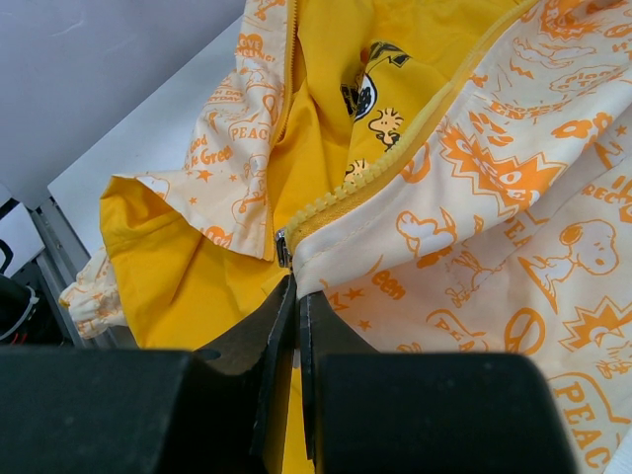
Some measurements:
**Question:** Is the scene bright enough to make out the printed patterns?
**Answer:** Yes, the lighting is bright enough that the printed patterns are easy to see.

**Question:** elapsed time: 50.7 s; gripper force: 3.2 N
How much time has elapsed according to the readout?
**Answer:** The elapsed time is 50.7 s.

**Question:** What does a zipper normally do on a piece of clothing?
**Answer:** It fastens two edges of fabric together and lets them be opened again.

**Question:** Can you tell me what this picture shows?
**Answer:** A dark gripper is at the zipper edge of a yellow garment with a white and orange cartoon print, spread over a pale surface.

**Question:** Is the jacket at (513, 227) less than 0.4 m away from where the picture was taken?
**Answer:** Yes

